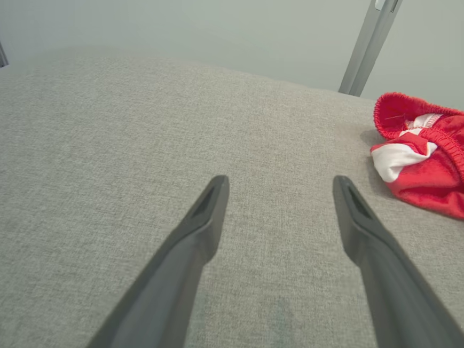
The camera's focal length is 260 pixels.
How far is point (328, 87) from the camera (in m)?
0.719
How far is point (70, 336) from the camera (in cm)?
12.3
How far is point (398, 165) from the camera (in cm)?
22.1
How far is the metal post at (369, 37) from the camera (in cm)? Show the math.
True size ~ 6.9 cm
Edge pixels: (359, 34), (384, 43)
Apparent size = sqrt((384 - 359)**2 + (43 - 34)**2) = 27 px
Distance from the camera = focal length * true size / apparent size = 260 * 6.9 / 27 = 66.4 cm
